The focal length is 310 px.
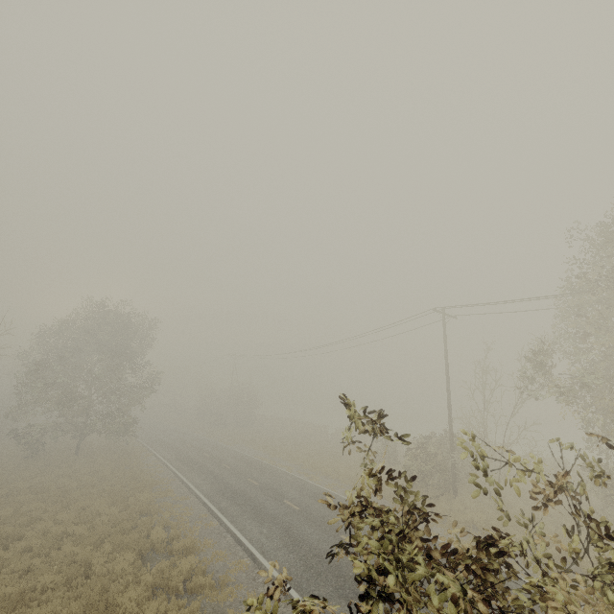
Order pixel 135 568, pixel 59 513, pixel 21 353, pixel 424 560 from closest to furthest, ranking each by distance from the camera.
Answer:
pixel 424 560 → pixel 135 568 → pixel 59 513 → pixel 21 353

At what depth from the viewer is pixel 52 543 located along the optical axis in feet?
40.4

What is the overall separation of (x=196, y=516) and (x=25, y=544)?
21.9ft

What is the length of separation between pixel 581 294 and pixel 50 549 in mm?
25974

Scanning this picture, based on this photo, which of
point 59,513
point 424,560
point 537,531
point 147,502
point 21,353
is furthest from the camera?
point 21,353

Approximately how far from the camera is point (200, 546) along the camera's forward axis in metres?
12.6

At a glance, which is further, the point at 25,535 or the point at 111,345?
the point at 111,345

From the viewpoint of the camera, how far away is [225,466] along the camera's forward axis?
80.5 feet

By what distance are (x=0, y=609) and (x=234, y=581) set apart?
21.5 ft

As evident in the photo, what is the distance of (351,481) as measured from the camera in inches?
863

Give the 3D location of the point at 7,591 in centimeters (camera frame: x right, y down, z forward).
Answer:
(-901, 855, 923)

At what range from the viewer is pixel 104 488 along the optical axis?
19719 mm

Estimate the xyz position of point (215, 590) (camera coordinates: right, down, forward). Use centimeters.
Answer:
(-298, 921, 997)

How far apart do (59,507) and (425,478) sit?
20.2m

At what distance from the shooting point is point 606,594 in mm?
3117

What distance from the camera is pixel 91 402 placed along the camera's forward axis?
94.3 ft

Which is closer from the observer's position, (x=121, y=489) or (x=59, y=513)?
(x=59, y=513)

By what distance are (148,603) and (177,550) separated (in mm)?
3412

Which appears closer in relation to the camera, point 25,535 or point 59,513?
point 25,535

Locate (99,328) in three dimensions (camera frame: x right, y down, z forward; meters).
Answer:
(-18.68, 1.94, 27.61)
